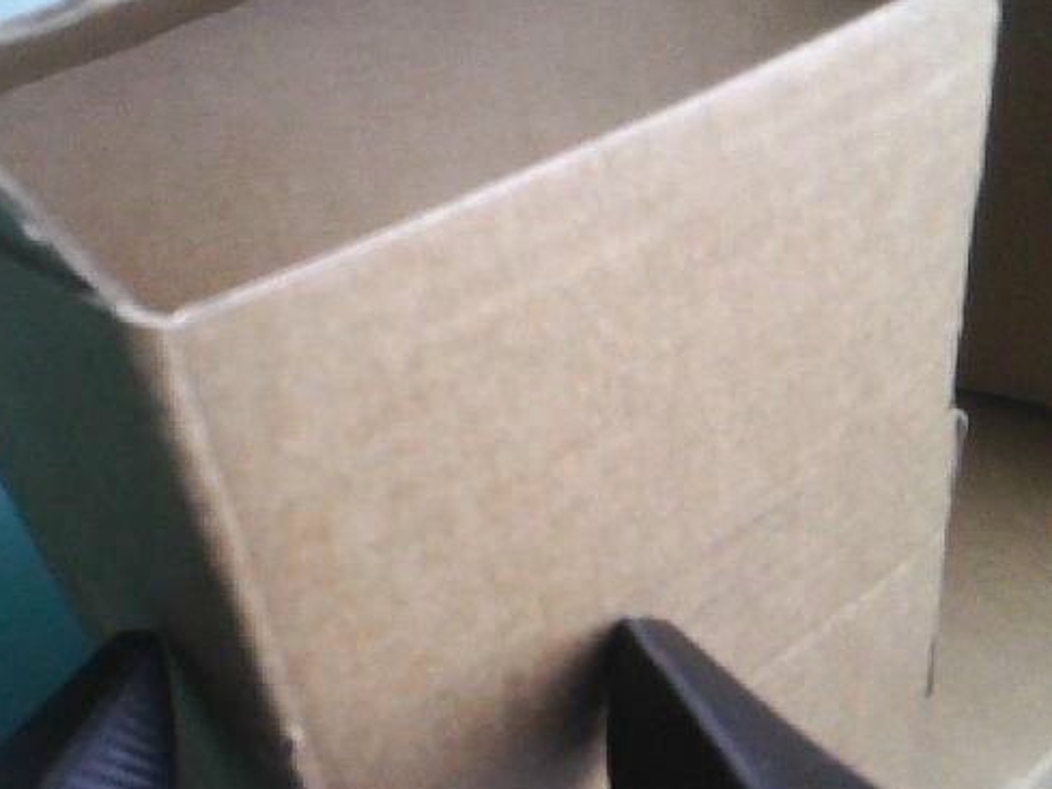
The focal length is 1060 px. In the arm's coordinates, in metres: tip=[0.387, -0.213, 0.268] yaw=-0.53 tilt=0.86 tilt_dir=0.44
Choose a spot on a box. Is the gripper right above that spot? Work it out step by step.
Box: pixel (521, 349)
Spot straight below the gripper: (397, 703)
Error right in the picture ≈ -0.009 m (measured in the arm's xy plane; from this camera angle, the point appears right of the landing spot)
Error up in the picture ≈ 0.029 m
Picture right, in the arm's axes = (cos(yaw), sin(yaw)) = (cos(-0.53), sin(-0.53)) = (0.863, -0.506)
Picture up, in the arm's axes = (-sin(yaw), cos(yaw)) = (0.506, 0.863)
Move = error right * picture right + error up * picture up = -0.009 * (0.863, -0.506) + 0.029 * (0.506, 0.863) = (0.007, 0.030) m
New position = tip + move = (0.387, -0.213) + (0.007, 0.030) = (0.394, -0.183) m
Length of the move = sqrt(0.007^2 + 0.030^2) = 0.031 m
Lined up (within 0.02 m)? 0.031 >= 0.02, so no
